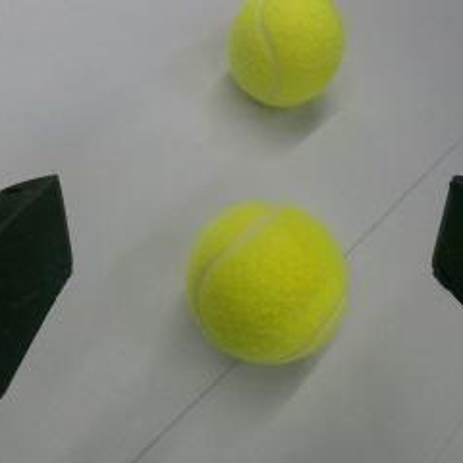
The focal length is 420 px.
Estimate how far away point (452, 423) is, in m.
0.196
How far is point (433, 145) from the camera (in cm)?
27.1
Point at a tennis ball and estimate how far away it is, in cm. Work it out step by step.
Pixel: (267, 263)
Edges: (267, 205), (267, 363)
Apparent span = 363 − 205 = 158 px
Physical span ≈ 6.0 cm
Depth = focal length × physical span / apparent span = 420 × 6.0 / 158 = 15.9 cm
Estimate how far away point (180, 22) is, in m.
0.286
